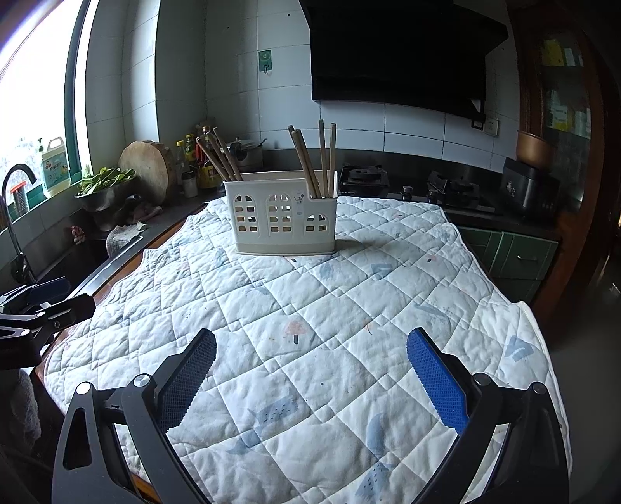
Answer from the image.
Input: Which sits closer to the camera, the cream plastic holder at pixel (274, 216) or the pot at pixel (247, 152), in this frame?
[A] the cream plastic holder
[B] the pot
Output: [A]
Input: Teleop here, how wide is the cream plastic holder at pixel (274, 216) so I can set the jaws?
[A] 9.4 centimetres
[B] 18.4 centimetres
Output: [B]
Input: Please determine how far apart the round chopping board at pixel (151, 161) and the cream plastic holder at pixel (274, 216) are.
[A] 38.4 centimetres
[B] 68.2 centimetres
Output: [B]
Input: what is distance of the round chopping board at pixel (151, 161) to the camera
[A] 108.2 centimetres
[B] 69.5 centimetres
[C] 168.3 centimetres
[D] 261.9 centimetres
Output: [B]
